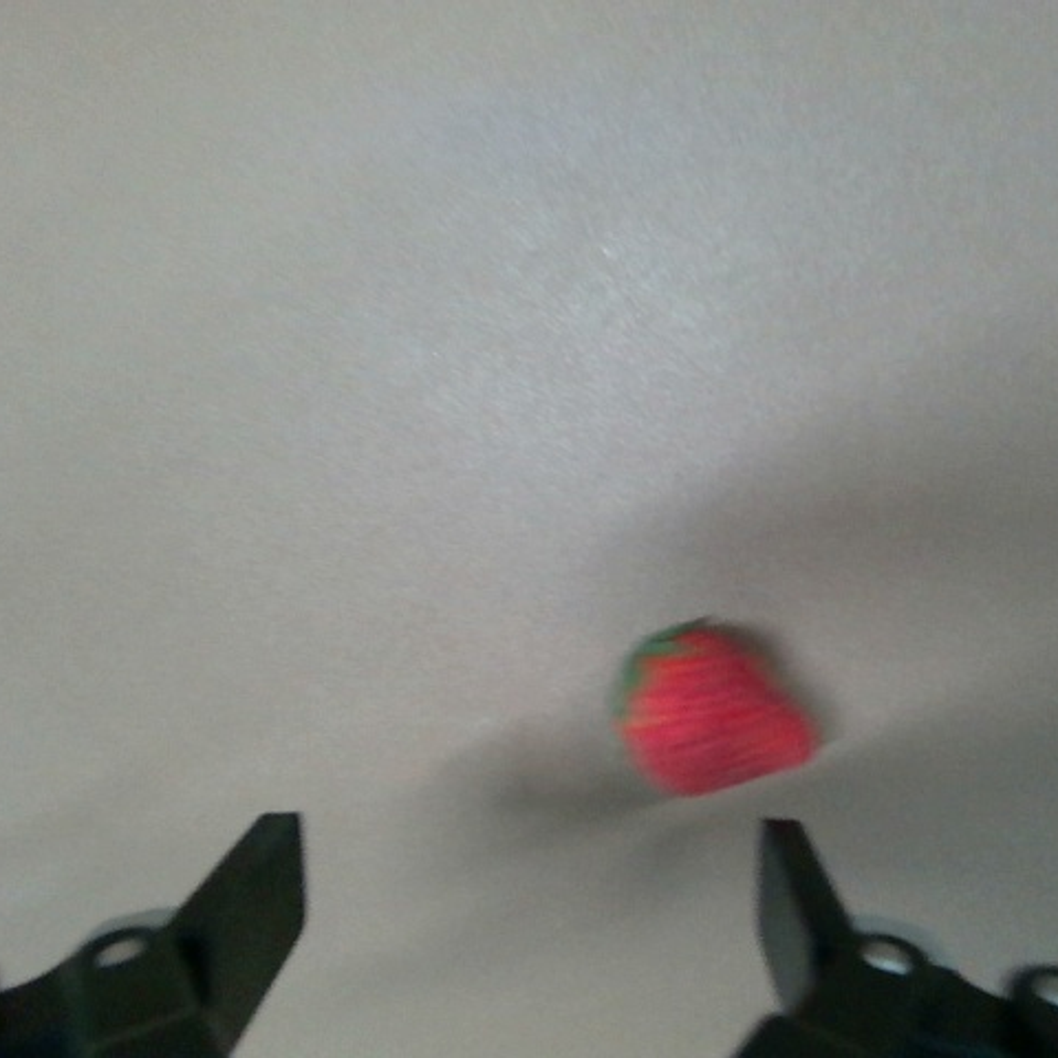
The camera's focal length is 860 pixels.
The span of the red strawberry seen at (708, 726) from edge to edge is 3.4 centimetres.
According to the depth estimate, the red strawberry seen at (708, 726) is 17.5 centimetres from the camera.
